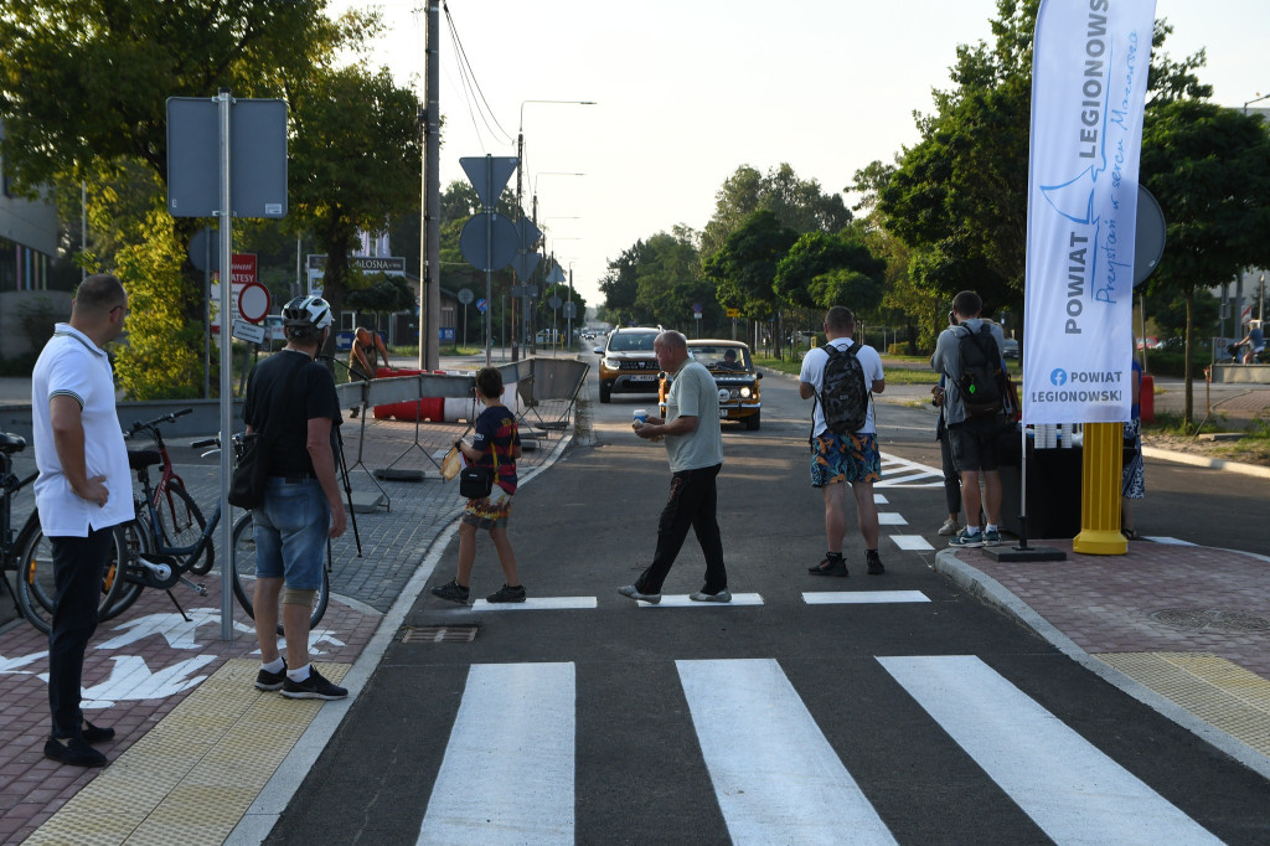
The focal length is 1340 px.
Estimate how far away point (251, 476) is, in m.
5.754
